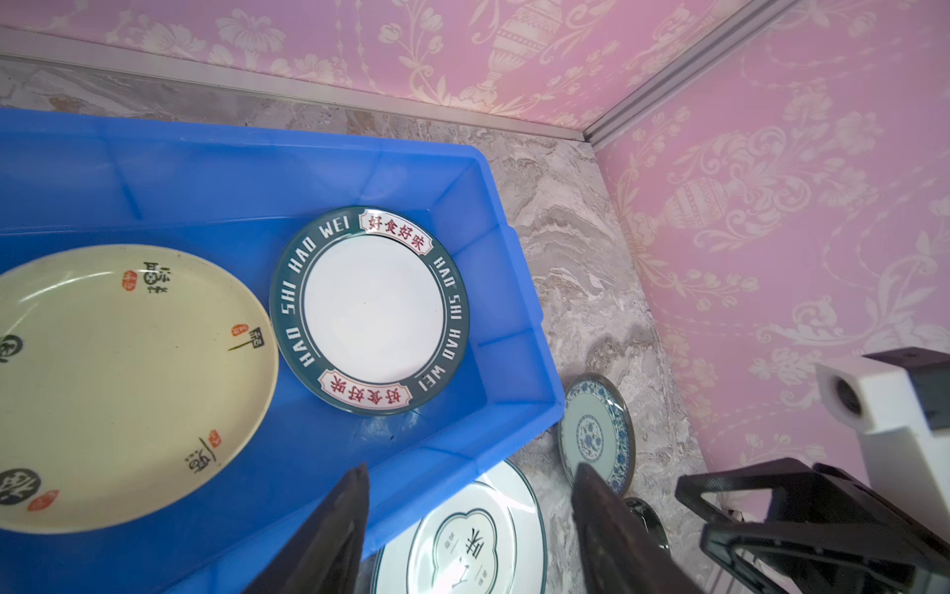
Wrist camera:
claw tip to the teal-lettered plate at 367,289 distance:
24.0 cm
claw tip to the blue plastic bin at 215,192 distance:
24.7 cm
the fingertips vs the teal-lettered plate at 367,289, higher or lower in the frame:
lower
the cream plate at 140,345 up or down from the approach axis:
down
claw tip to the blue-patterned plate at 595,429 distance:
41.1 cm
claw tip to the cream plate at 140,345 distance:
24.1 cm
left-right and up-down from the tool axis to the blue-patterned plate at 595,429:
17.1 cm to the right and 26.9 cm down
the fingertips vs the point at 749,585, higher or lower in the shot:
higher
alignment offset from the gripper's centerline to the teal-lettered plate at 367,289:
9.2 cm to the left and 4.9 cm down
